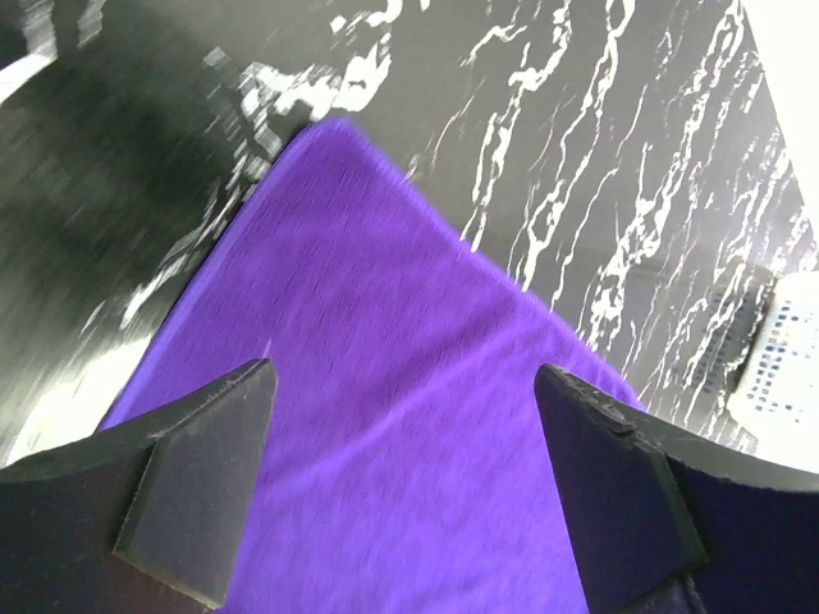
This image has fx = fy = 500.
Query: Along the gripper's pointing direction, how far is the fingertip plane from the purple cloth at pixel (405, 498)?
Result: about 0.022 meters
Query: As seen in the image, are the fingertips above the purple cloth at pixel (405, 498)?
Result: yes
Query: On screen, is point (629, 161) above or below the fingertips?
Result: above
